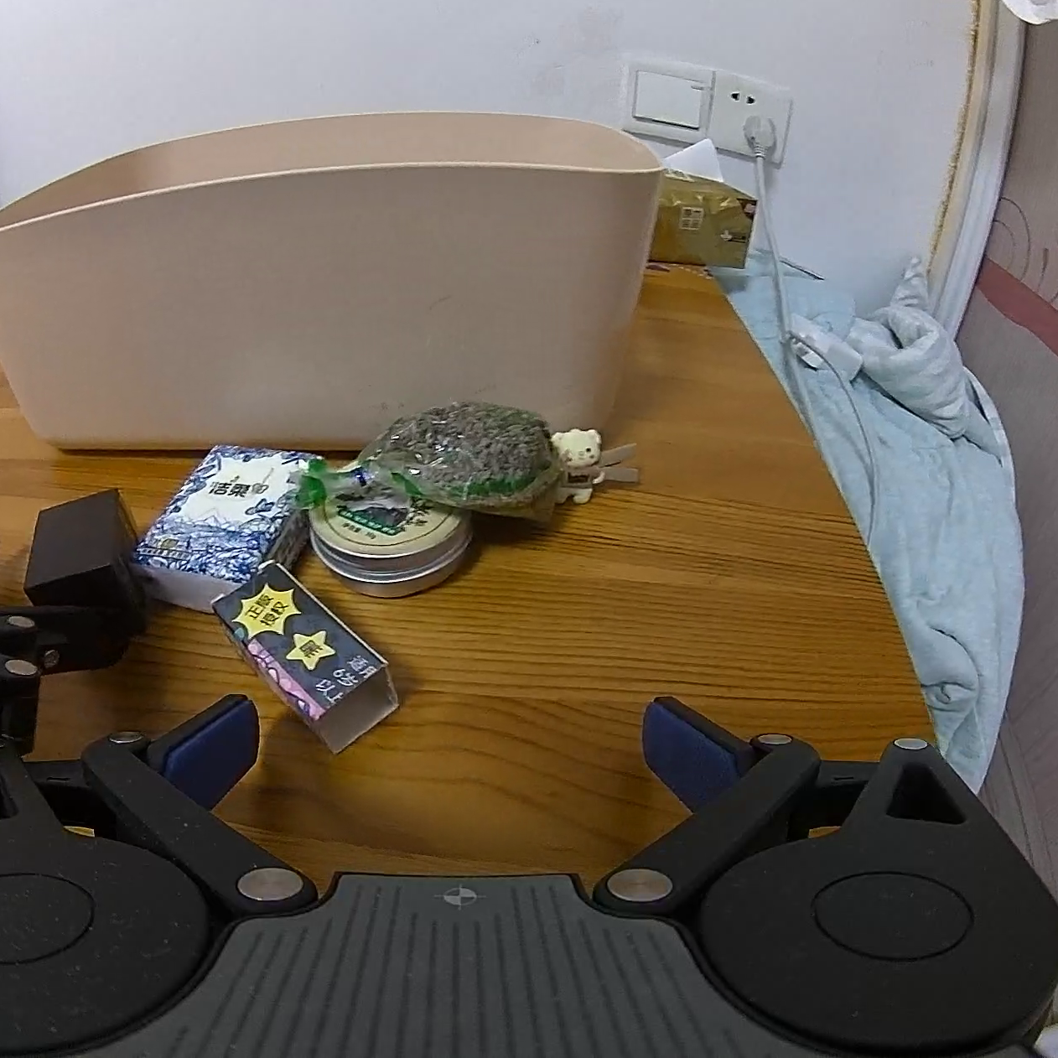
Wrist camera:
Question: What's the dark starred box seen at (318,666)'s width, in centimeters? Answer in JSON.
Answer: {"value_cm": 2.5}

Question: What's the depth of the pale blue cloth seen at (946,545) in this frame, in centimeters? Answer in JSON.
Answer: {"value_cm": 34.1}

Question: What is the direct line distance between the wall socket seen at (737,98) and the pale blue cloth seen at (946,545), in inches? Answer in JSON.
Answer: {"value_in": 18.2}

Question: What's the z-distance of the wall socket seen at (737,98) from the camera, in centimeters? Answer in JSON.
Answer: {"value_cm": 44.7}

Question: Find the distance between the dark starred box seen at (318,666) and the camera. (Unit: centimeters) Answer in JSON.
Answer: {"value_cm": 15.3}

